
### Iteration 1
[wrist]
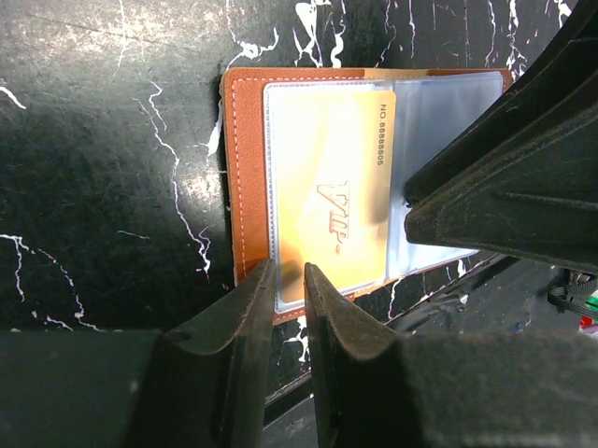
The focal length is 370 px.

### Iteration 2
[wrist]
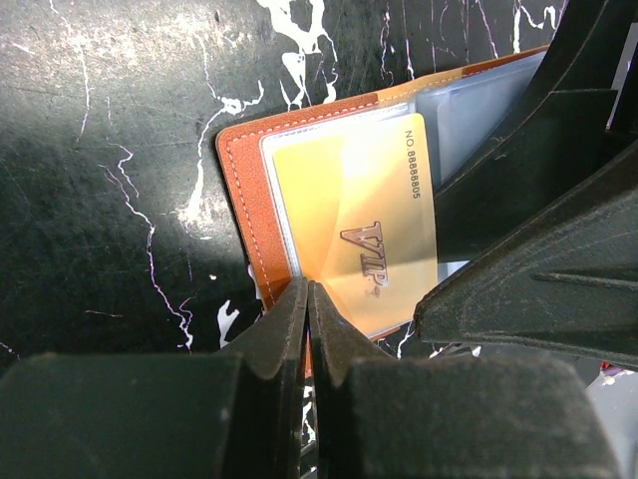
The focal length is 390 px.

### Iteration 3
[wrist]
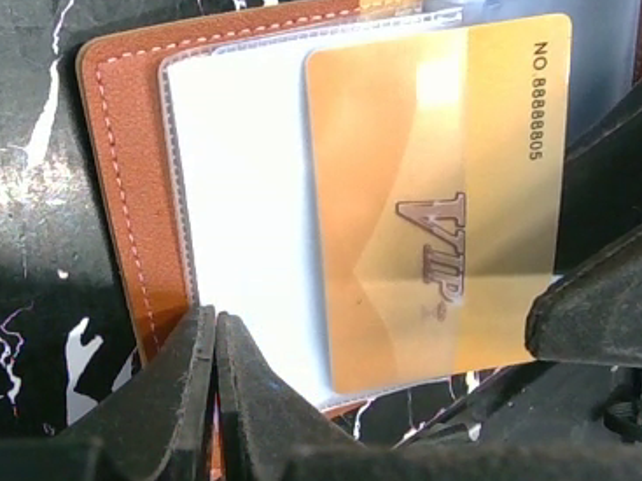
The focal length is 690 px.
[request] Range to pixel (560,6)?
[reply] Estimated at 0.163 meters.
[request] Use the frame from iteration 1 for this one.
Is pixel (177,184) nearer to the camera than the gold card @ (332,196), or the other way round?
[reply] Pixel (177,184) is closer to the camera.
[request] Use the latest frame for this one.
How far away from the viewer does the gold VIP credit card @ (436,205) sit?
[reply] The gold VIP credit card @ (436,205) sits about 0.153 meters away.
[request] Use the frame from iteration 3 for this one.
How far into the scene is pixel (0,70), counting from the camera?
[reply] About 0.109 meters.
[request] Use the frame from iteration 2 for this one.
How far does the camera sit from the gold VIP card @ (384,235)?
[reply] Around 0.150 meters.
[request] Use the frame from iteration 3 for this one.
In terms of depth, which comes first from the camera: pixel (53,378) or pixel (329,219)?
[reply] pixel (53,378)
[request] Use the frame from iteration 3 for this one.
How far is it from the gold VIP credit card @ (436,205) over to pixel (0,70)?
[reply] Straight line: 0.092 meters.
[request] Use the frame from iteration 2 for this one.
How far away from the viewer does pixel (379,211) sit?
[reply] It's about 0.146 meters away.
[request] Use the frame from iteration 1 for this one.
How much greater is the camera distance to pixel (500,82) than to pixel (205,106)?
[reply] Something like 0.057 meters.
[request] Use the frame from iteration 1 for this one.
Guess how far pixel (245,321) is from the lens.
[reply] Maybe 0.086 meters.
